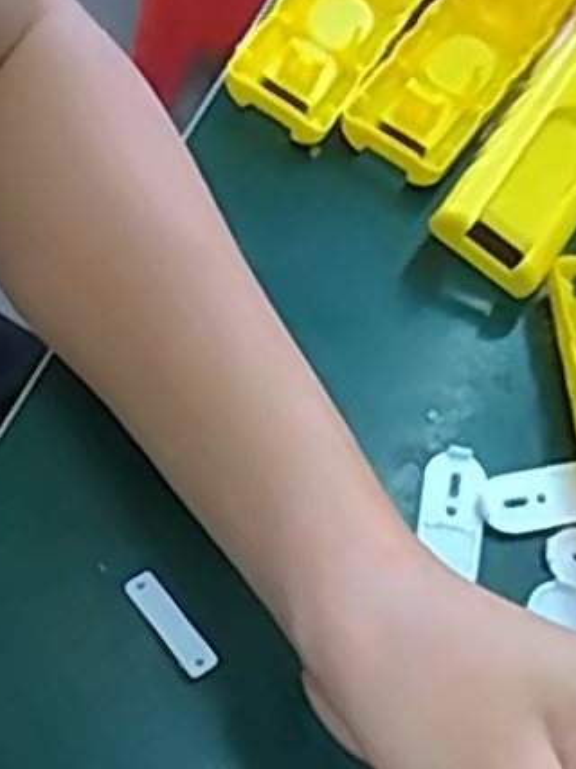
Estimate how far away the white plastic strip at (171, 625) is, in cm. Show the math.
Edge pixels: (132, 577), (208, 675)
Physical span ~ 3.7 cm
Apparent span = sqrt((208 - 132)**2 + (675 - 577)**2) = 124 px
Focal length ~ 1190 px
Depth = focal length * physical span / apparent span = 1190 * 3.7 / 124 = 35.5 cm
